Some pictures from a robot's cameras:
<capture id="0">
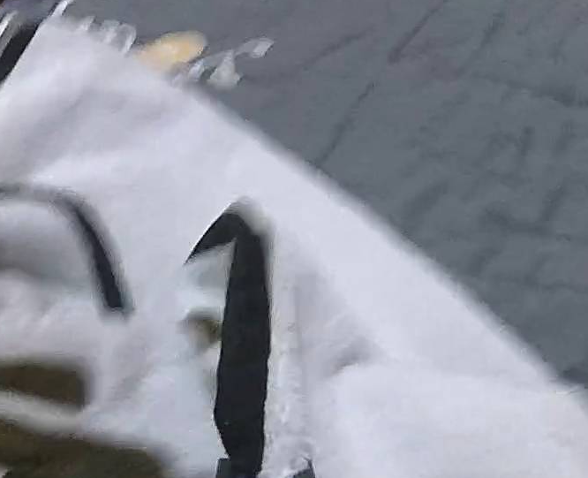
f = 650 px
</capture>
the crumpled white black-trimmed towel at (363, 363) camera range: 20.2 centimetres.
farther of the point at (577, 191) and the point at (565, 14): The point at (565, 14).
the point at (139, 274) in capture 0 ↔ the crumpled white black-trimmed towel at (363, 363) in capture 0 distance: 12.4 centimetres.
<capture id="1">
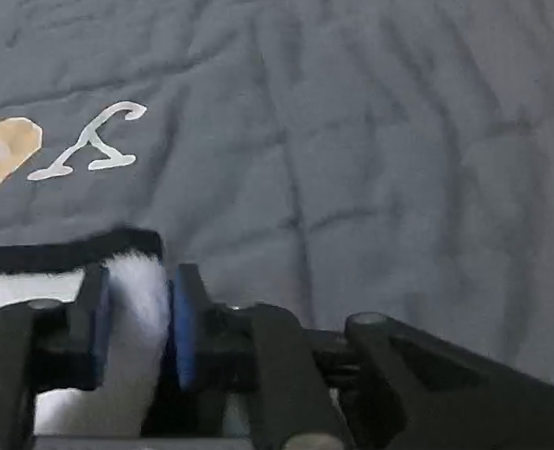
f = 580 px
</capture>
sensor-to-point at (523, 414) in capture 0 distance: 17.9 centimetres.
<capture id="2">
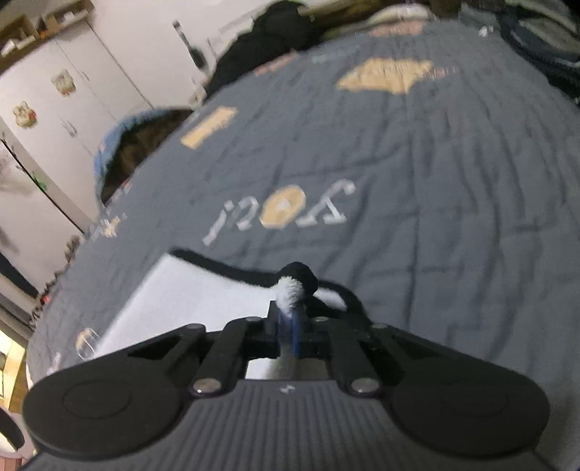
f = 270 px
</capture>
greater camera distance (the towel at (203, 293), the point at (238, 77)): The point at (238, 77).
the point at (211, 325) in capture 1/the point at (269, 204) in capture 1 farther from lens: The point at (269, 204) in capture 1.
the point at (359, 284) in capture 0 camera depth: 28.8 centimetres.
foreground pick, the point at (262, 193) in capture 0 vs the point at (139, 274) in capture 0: The point at (139, 274) in capture 0.
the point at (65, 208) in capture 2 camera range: 162.5 centimetres.
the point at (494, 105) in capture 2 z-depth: 25.2 centimetres.
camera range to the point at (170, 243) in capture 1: 22.7 centimetres.
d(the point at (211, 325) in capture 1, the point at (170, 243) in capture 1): 13.1 centimetres.
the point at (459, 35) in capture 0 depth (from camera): 55.6 centimetres.
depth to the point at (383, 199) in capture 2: 25.1 centimetres.
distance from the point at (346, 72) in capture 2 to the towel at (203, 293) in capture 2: 60.3 centimetres.
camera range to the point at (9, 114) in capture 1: 31.4 centimetres.
